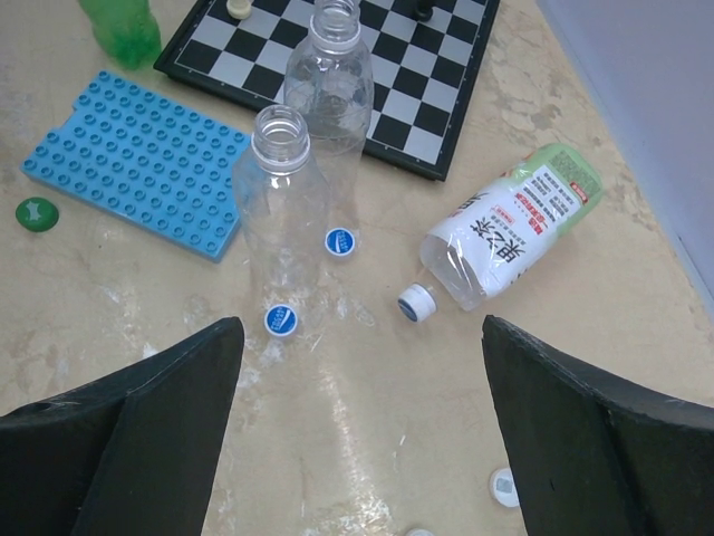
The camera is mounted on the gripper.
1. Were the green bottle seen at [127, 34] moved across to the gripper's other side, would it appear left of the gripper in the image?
No.
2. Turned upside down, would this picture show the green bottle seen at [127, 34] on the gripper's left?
No.
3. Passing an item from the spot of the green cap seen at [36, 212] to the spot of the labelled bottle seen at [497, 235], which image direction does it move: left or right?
Right.
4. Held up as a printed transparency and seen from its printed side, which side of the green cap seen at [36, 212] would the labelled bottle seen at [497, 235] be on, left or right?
Right.
